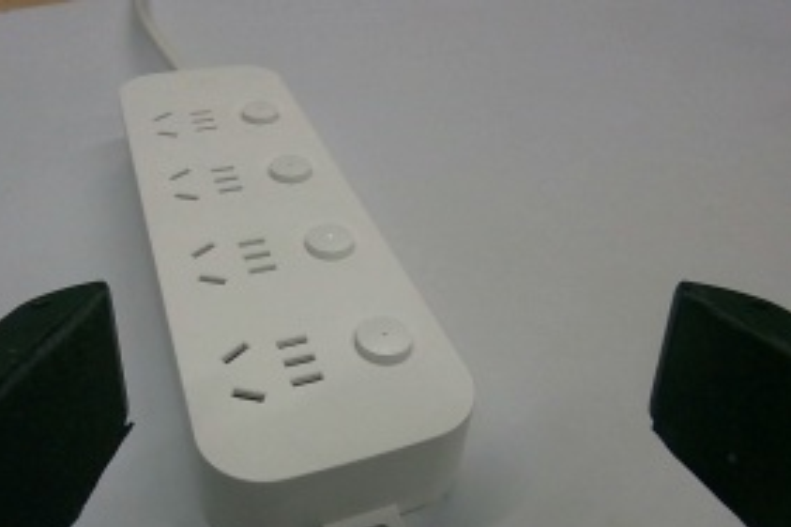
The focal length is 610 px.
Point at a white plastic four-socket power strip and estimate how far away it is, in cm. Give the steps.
Pixel: (294, 283)
Edge pixels: (172, 340), (414, 289)
Apparent size = sqrt((414 - 172)^2 + (340 - 289)^2) = 247 px
Real size: about 6.8 cm
Depth = focal length * real size / apparent size = 610 * 6.8 / 247 = 16.8 cm
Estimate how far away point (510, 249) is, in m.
0.241
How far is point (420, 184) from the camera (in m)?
0.271
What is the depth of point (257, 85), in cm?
26.2
